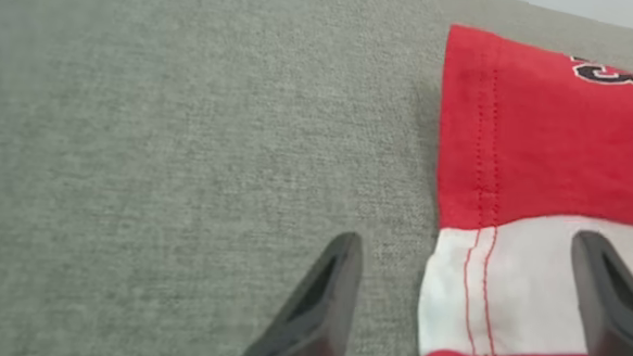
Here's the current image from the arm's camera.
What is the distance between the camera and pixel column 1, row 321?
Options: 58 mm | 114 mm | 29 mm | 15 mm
114 mm
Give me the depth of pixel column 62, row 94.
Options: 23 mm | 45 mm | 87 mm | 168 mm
168 mm
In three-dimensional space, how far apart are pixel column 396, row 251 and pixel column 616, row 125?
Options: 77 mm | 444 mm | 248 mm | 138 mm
77 mm
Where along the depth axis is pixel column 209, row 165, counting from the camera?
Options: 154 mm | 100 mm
154 mm
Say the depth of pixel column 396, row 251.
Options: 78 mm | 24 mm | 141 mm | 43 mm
141 mm
